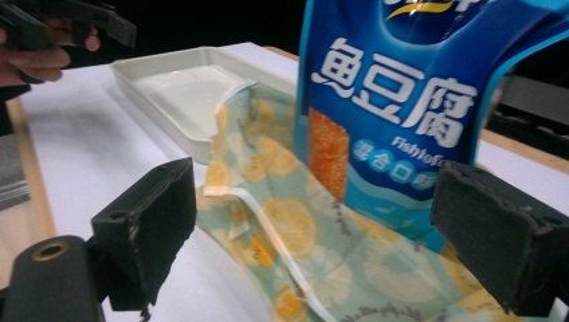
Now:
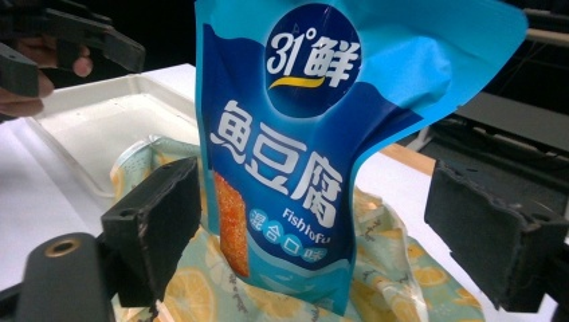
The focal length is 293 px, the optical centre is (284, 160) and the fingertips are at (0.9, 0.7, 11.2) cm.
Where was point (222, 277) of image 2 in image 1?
[324, 203]
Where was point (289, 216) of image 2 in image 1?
[400, 144]
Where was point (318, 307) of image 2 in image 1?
[416, 243]
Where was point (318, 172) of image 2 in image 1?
[439, 95]
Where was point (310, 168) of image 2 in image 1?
[427, 94]
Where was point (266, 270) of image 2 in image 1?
[364, 204]
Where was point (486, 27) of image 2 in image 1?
out of view
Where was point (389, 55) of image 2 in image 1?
out of view
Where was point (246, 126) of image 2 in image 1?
[355, 61]
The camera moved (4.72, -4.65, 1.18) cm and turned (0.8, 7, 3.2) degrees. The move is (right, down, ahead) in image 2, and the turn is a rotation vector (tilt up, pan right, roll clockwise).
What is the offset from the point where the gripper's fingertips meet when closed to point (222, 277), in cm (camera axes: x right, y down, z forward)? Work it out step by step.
In image 1: (324, 203)
Lens distortion: small
With the camera's turn undone = (324, 203) rotated by (-0.8, -7, -3.2) degrees = (290, 205)
Disparity in y = 205 - 277 = -72 px
Pixels from centre = 205 - 160 = 45 px
Depth = (focal length × move down - pixels from centre × move ahead) / disparity = (293 × (-4.65) - 45 × 1.18) / (-72) = (-1362.45 - 53.1) / (-72) = -1415.55 / (-72) = 19.7 cm
Right of the camera = (x - centre x) × depth / focal length = (222 - 284) × 19.7 / 293 = -4.2 cm
Down from the camera = (y - centre y) × depth / focal length = (277 - 160) × 19.7 / 293 = 7.9 cm
Offset = (right, down, depth) - fingertips = (-4.2, 7.9, 19.7) - (0.9, 0.7, 11.2) = (-5.1, 7.2, 8.5) cm
Between the fingers? no
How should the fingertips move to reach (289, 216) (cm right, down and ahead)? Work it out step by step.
In image 1: (400, 144)
Lens distortion: small
With the camera's turn undone = (400, 144) rotated by (-0.8, -7, -3.2) degrees = (359, 143)
Disparity in y = 143 - 216 = -73 px
Pixels from centre = 143 - 160 = -17 px
Depth = (focal length × move down - pixels from centre × move ahead) / disparity = (293 × (-4.65) - (-17) × 1.18) / (-73) = (-1362.45 - (-20.06)) / (-73) = -1342.39 / (-73) = 18.4 cm
Right of the camera = (x - centre x) × depth / focal length = (289 - 284) × 18.4 / 293 = 0.3 cm
Down from the camera = (y - centre y) × depth / focal length = (216 - 160) × 18.4 / 293 = 3.5 cm
Offset = (right, down, depth) - fingertips = (0.3, 3.5, 18.4) - (0.9, 0.7, 11.2) = (-0.6, 2.8, 7.2) cm
Between the fingers? no
